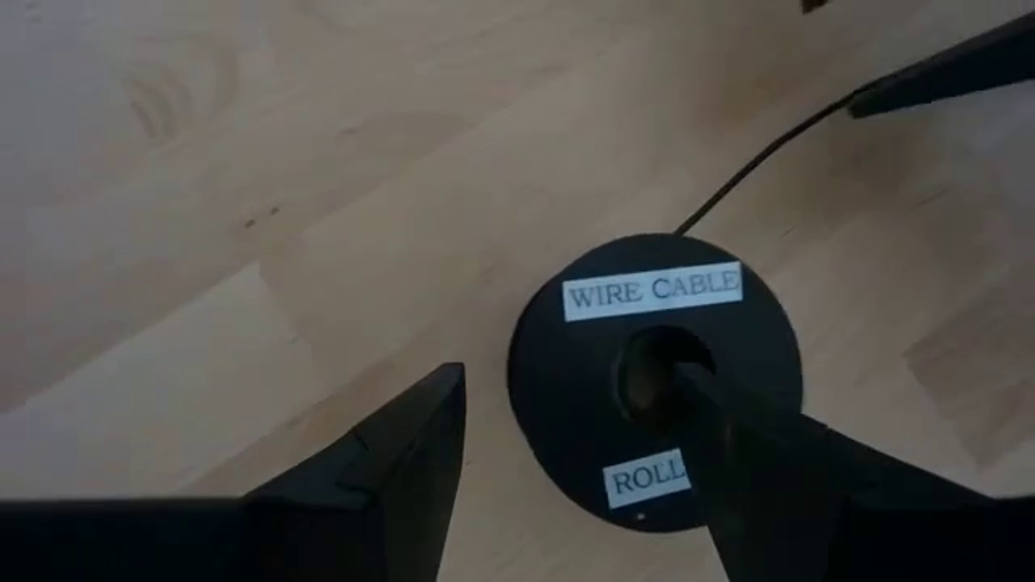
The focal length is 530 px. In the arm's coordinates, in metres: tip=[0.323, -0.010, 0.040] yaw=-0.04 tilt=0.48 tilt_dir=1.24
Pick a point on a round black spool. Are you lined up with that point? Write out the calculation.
Round black spool: pixel (584, 411)
Where the gripper would land: (561, 385)
Error right in the image ≈ 0.005 m
Error up in the image ≈ -0.006 m
Image right, in the arm's axes = (cos(yaw), sin(yaw)) = (cos(-0.04), sin(-0.04)) = (0.999, -0.040)
Image up, in the arm's axes = (-sin(yaw), cos(yaw)) = (0.040, 0.999)
Move = error right * image right + error up * image up = 0.005 * (0.999, -0.040) + (-0.006) * (0.040, 0.999) = (0.005, -0.006) m
New position = tip + move = (0.323, -0.010) + (0.005, -0.006) = (0.328, -0.016) m
Distance to move = sqrt(0.005^2 + (-0.006)^2) = 0.008 m
Lined up (within 0.02 m)? 0.008 < 0.02, so yes
